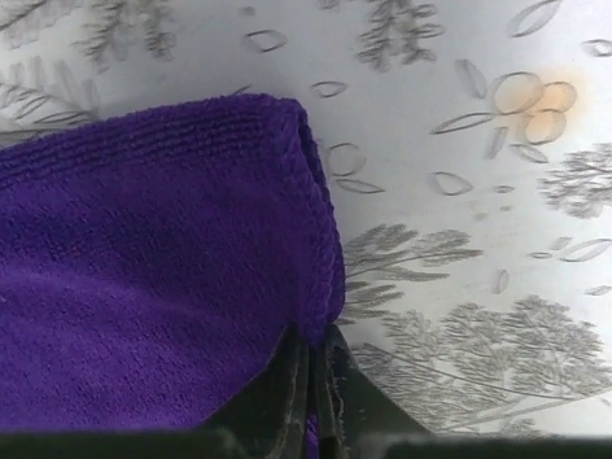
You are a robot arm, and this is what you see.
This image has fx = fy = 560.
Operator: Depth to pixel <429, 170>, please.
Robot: 4.9 inches.
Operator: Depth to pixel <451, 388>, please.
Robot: 6.4 inches.
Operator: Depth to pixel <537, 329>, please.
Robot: 5.8 inches.
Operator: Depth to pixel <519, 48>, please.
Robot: 4.2 inches.
